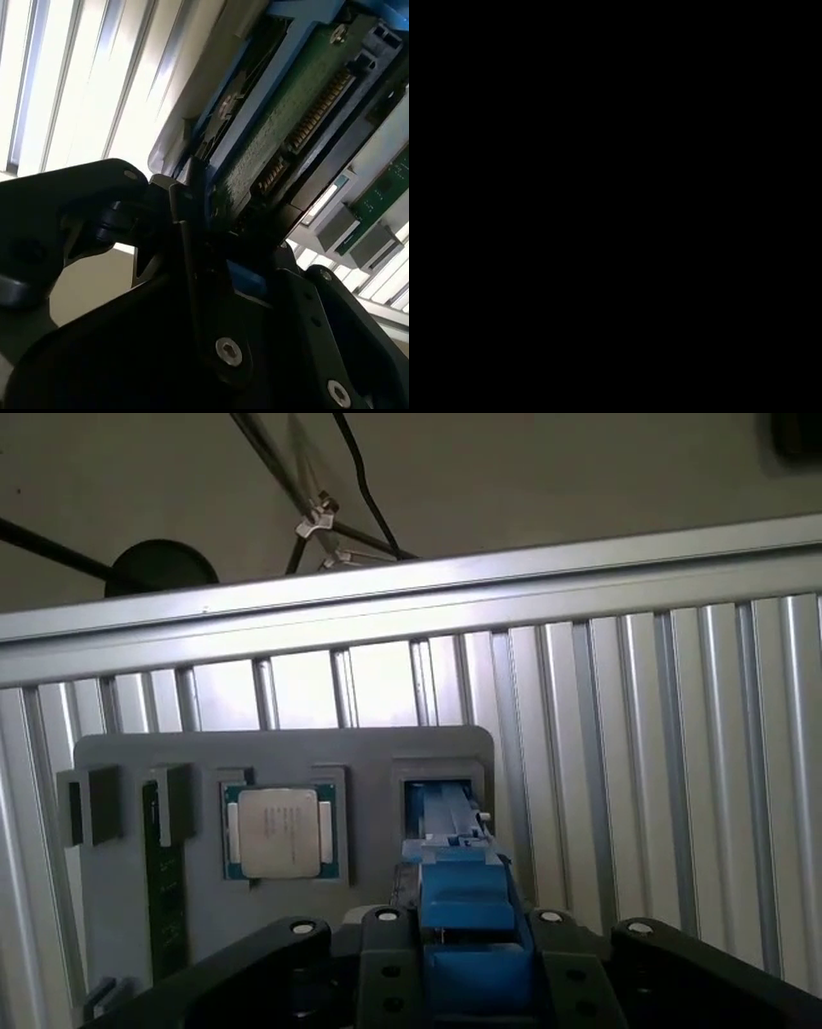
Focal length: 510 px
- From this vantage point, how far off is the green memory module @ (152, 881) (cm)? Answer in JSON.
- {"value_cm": 22.8}
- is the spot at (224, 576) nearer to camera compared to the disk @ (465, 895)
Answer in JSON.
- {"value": false}
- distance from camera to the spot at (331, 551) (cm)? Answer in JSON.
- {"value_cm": 97.4}
